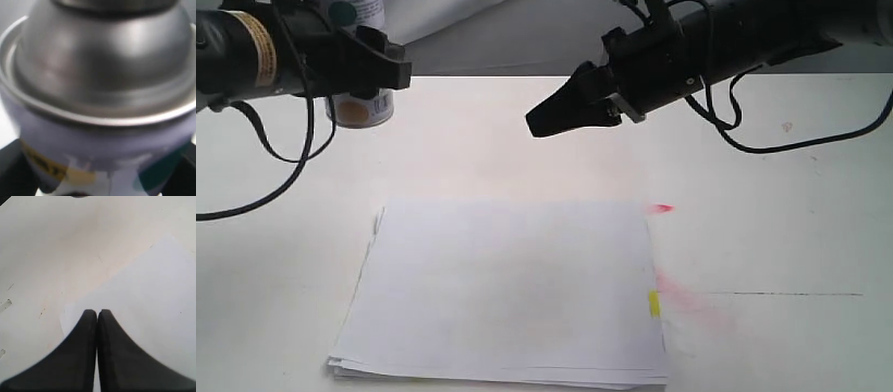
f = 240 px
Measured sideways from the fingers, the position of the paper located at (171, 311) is 0.10 m to the right.
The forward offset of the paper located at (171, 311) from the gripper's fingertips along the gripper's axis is 0.16 m.
